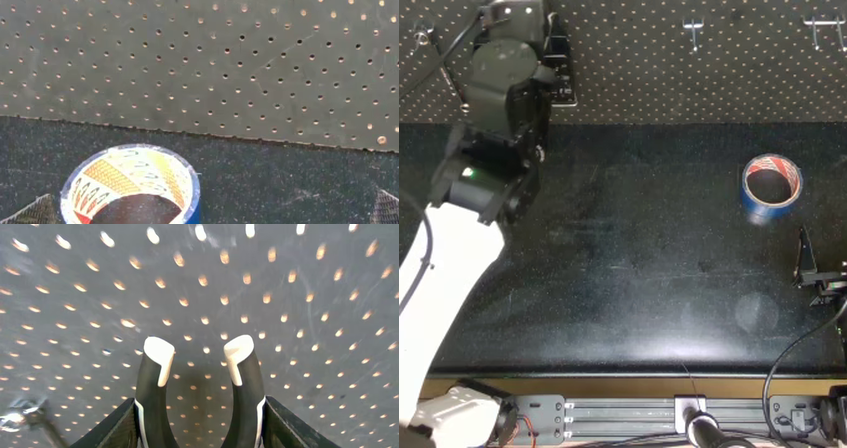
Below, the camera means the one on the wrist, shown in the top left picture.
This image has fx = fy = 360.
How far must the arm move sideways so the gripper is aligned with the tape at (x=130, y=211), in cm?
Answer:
left: 6.9
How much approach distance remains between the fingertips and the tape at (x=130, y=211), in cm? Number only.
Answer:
12.6
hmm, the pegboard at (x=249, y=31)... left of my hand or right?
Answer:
right
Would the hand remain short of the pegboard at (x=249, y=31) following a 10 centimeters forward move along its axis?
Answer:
Yes
